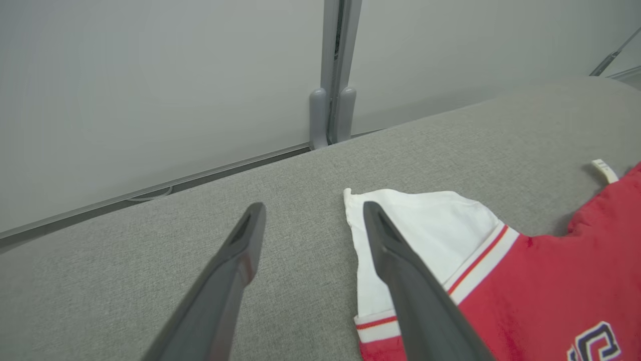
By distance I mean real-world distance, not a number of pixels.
- straight-line distance point (104, 153) to point (67, 214): 18.4 cm.
- which nearer point (67, 214) vs point (467, 134): Point (467, 134).
- point-to-point distance point (467, 134)–point (280, 167): 25.7 cm.
- point (349, 209) z distance from camera: 23.8 cm.
